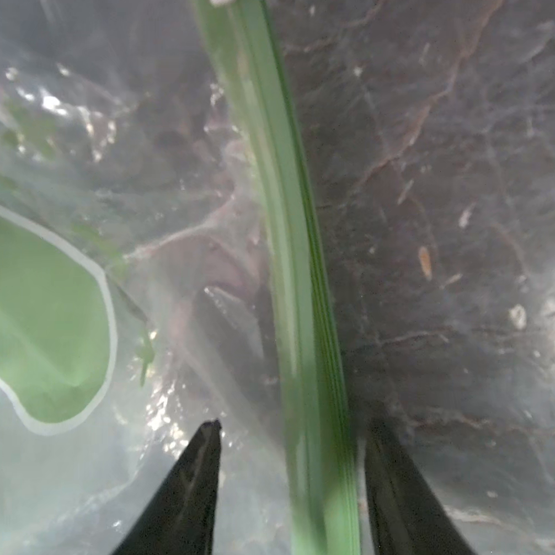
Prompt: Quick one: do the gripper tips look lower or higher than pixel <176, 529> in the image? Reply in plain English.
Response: The gripper tips are higher in the image.

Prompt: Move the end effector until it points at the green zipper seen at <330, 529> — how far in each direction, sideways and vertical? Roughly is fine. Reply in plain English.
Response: That's 1 centimeter to the right and 1 centimeter down.

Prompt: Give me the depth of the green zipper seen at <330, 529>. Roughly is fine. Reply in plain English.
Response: Estimated at 9 centimeters.

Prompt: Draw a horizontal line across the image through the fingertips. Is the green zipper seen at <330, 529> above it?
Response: No.

